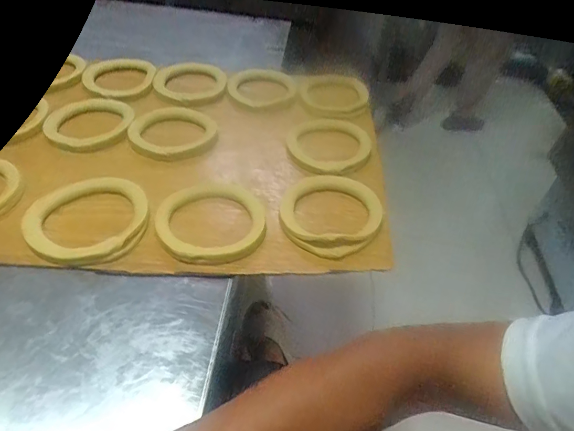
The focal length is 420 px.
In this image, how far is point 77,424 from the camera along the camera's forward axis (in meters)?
0.417

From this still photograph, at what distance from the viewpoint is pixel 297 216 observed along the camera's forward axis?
62.1 centimetres

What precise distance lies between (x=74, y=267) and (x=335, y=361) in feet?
1.204

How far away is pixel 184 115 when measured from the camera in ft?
2.693

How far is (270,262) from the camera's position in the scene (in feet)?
1.870

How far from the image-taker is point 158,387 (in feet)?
1.445

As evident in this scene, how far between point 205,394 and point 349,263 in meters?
0.244

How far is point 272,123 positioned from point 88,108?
356 millimetres

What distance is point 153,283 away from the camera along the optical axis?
0.529m

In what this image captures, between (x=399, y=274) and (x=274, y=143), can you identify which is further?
(x=274, y=143)

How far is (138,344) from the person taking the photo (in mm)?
466

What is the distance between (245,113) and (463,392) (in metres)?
0.682

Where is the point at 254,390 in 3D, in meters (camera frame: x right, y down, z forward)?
(-0.029, 0.155, 0.371)

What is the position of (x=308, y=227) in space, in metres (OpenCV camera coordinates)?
(0.031, 0.018, 0.607)

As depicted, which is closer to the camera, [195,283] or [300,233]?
[195,283]

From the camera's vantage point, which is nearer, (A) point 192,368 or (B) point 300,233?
(A) point 192,368

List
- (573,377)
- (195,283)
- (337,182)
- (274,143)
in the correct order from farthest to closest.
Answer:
(274,143) > (337,182) > (195,283) > (573,377)

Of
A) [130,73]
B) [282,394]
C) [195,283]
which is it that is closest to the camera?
[282,394]

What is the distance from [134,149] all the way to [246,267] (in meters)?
0.337

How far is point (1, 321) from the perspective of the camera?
48.9 cm

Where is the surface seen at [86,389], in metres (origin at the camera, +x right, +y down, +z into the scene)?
(-0.209, 0.182, 0.437)

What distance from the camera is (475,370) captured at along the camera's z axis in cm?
32.8

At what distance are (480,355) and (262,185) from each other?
1.422ft
